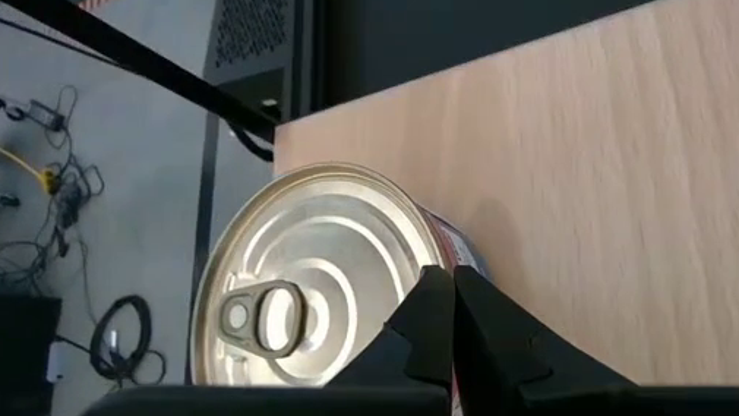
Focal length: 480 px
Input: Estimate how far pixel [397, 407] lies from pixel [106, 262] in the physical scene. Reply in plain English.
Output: Between pixel [106, 262] and pixel [397, 407], the distance is 212.7 centimeters.
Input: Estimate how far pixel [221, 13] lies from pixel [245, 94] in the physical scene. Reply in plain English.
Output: Between pixel [245, 94] and pixel [221, 13], the distance is 15.4 centimeters.
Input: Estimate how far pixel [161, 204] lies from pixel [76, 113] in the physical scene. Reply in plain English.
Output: Between pixel [76, 113] and pixel [161, 204], the distance is 88.5 centimeters.
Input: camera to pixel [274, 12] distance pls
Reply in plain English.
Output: The estimated depth of pixel [274, 12] from the camera is 77.8 centimeters.
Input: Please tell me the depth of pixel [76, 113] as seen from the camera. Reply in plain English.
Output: Seen from the camera, pixel [76, 113] lies at a depth of 230.1 centimeters.
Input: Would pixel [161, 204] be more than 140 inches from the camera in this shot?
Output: No.
